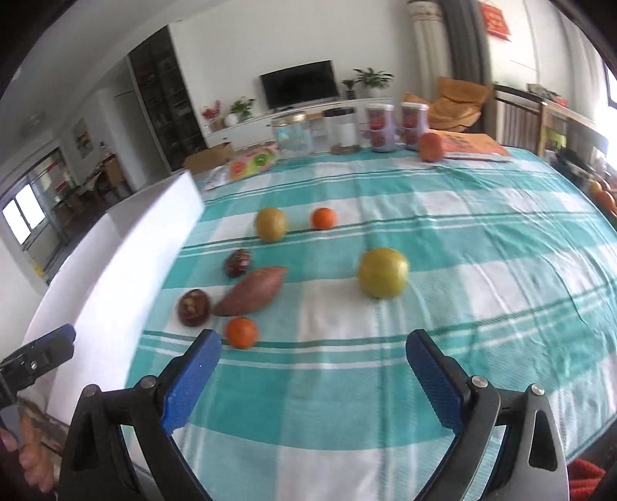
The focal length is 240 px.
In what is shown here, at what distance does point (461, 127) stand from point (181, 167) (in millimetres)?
3454

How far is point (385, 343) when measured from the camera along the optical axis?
19.6 cm

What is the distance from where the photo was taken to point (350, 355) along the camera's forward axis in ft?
0.64

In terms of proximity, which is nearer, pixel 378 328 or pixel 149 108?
pixel 378 328

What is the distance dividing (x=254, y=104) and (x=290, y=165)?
2.62 meters

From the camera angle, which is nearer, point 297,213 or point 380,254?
point 380,254

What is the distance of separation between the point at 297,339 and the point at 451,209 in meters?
0.29

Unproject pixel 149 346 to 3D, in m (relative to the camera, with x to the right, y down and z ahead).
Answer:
(-0.210, 0.105, 0.243)

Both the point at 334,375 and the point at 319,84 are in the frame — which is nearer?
the point at 334,375

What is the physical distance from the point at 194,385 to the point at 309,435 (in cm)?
12.0

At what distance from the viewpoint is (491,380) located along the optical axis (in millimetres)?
142

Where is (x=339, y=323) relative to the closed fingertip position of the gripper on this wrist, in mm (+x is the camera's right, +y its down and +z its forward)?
(25, 20, 93)

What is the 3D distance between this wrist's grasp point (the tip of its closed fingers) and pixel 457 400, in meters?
0.09

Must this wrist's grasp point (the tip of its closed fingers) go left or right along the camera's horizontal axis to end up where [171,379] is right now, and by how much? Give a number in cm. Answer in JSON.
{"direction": "left", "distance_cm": 5.2}

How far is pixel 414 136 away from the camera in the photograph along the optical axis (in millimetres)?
474

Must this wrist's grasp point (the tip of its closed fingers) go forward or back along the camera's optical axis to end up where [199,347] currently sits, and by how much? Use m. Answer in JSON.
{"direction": "back", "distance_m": 0.038}

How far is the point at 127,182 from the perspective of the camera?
3.10 metres

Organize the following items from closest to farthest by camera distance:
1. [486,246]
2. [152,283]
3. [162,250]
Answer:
[486,246] → [152,283] → [162,250]

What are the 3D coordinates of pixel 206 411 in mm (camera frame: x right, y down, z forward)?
(-99, 138, 177)

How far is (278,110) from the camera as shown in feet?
8.01

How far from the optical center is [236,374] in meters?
0.20

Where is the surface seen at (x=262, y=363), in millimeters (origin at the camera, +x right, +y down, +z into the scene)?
(-47, 93, 208)

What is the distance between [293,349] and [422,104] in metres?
0.58

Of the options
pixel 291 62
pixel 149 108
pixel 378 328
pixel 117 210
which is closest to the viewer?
pixel 378 328

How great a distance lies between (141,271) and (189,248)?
11.3cm

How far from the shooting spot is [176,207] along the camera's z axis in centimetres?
37.6

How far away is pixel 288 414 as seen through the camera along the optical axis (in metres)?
0.17
